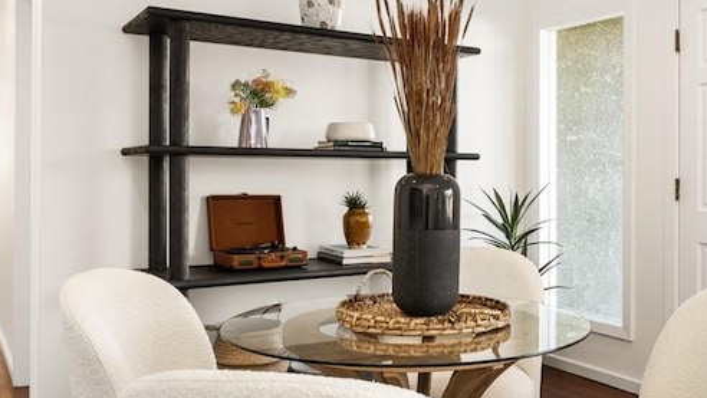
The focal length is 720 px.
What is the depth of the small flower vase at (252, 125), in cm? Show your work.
Endpoints: (254, 107), (254, 148)
True size ≈ 18.2 cm
Size in the image = 148 − 107 = 41 px
Depth = focal length × true size ÷ size in the image = 720 × 18.2 ÷ 41 = 319.6 cm
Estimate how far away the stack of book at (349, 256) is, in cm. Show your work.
Endpoints: (317, 254), (391, 256)
True size ≈ 36.4 cm
Size in the image = √((391 − 317)² + (256 − 254)²) = 74 px
Depth = focal length × true size ÷ size in the image = 720 × 36.4 ÷ 74 = 354.2 cm
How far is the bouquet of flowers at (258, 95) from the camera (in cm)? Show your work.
Endpoints: (229, 111), (295, 88)
True size ≈ 31.4 cm
Size in the image = √((295 − 229)² + (111 − 88)²) = 70 px
Depth = focal length × true size ÷ size in the image = 720 × 31.4 ÷ 70 = 323.0 cm
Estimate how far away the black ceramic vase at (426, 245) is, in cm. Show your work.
Endpoints: (426, 174), (426, 317)
True size ≈ 33.9 cm
Size in the image = 317 − 174 = 143 px
Depth = focal length × true size ÷ size in the image = 720 × 33.9 ÷ 143 = 170.7 cm
